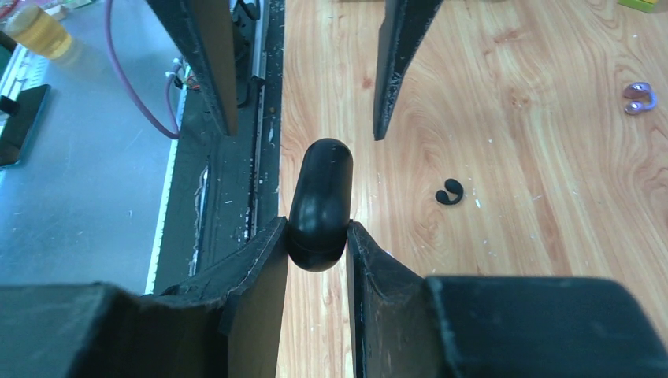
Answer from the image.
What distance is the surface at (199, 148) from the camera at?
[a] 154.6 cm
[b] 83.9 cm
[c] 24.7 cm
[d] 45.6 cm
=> d
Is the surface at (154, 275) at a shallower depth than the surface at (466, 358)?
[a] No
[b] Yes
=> a
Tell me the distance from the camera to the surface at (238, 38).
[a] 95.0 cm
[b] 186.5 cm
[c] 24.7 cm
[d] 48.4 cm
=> d
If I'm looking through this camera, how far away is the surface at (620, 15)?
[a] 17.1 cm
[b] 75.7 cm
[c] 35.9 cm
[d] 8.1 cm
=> c
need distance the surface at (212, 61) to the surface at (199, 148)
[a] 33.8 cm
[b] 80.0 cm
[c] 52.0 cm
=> a
